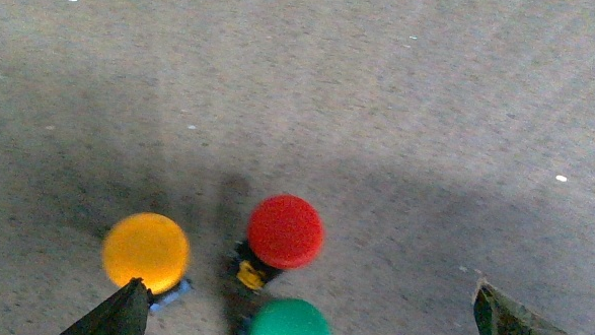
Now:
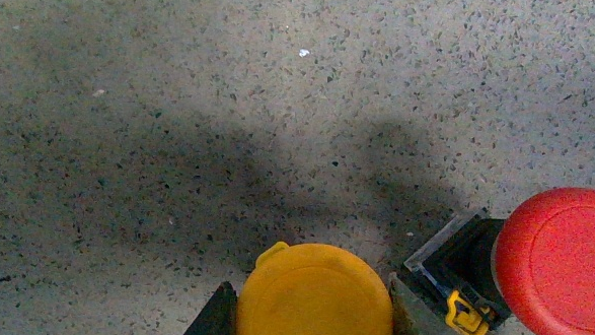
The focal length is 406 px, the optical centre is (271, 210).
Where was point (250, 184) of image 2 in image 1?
[142, 198]
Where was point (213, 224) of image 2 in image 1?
[111, 220]
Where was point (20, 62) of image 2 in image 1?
out of view
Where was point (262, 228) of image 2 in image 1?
hidden
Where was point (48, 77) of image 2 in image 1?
[15, 112]
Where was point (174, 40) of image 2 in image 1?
[109, 105]
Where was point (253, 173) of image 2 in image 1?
[145, 192]
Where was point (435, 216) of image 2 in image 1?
hidden
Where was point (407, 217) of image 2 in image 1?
[239, 232]
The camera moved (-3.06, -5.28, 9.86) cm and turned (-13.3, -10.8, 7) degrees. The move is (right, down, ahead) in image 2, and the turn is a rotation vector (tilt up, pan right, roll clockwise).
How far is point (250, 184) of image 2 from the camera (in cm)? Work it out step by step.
In image 1: (142, 198)
Lens distortion: small
Without the rotation = (142, 198) rotated by (13.3, 10.8, -7) degrees = (214, 115)
Parallax in y = 115 − 184 = -69 px
Pixels from centre = 115 − 210 = -95 px
Depth = (focal length × move down − pixels from centre × move ahead) / parallax = (406 × (-5.28) − (-95) × 9.86) / (-69) = (-2143.68 − (-936.7)) / (-69) = -1206.98 / (-69) = 17.5 cm
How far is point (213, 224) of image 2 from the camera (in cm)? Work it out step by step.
In image 1: (111, 220)
Lens distortion: small
Without the rotation = (111, 220) rotated by (13.3, 10.8, -7) degrees = (189, 141)
Parallax in y = 141 − 224 = -83 px
Pixels from centre = 141 − 210 = -69 px
Depth = (focal length × move down − pixels from centre × move ahead) / parallax = (406 × (-5.28) − (-69) × 9.86) / (-83) = (-2143.68 − (-680.34)) / (-83) = -1463.34 / (-83) = 17.6 cm
